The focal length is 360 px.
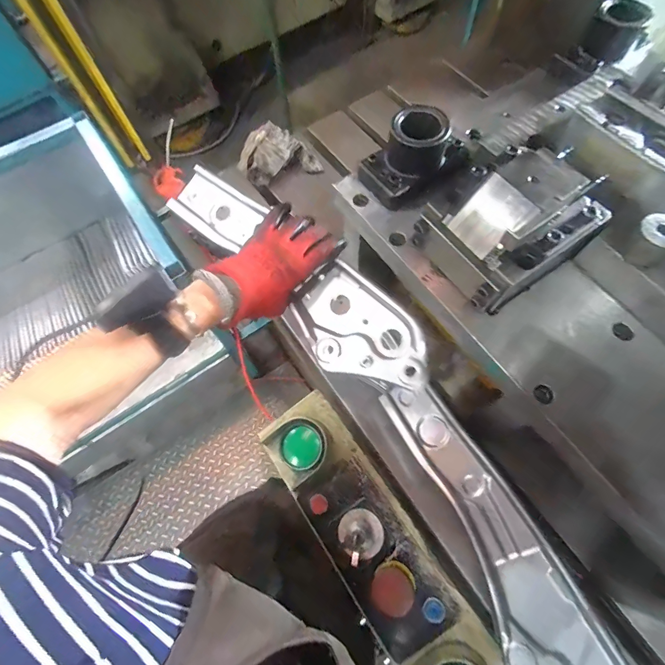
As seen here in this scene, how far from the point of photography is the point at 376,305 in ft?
1.449

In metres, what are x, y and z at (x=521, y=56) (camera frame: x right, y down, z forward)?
(0.434, -0.636, 0.839)

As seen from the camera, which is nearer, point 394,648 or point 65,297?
point 394,648

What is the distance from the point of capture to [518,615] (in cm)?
44.1

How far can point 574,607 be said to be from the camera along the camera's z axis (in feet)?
1.353

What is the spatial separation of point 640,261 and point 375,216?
0.287m

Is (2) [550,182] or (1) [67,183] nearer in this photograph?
(2) [550,182]

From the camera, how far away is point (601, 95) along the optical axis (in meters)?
0.459

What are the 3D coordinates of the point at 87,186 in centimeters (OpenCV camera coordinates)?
(-77.0, -46.0, 114.7)

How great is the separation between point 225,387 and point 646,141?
1.371 m

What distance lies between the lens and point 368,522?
556mm

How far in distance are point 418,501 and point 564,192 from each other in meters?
0.467

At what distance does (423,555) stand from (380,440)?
17.3 centimetres

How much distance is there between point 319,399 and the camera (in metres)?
0.633

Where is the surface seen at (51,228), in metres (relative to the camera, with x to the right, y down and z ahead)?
(-0.929, -0.343, 1.204)

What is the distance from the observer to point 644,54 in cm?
55.0

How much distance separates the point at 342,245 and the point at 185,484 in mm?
1171

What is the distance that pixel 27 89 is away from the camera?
159.5 centimetres

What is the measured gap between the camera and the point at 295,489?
23.50 inches

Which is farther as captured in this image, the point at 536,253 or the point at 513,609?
the point at 513,609

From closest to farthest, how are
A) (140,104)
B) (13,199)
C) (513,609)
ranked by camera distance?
(513,609) → (13,199) → (140,104)

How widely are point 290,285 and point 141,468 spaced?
1.229 meters

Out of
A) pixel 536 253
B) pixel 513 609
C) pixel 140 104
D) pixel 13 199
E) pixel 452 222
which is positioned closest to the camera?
pixel 536 253
